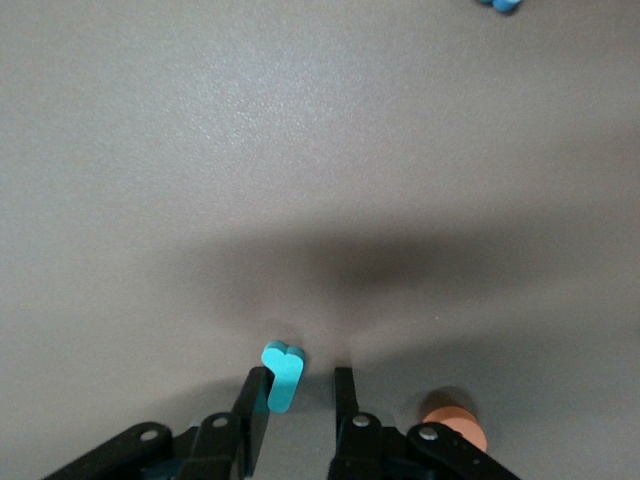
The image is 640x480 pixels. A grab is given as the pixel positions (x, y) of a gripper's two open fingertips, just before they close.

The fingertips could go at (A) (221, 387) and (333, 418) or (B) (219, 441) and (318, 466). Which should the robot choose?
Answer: A

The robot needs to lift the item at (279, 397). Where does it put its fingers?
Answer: [[221, 359], [339, 380]]

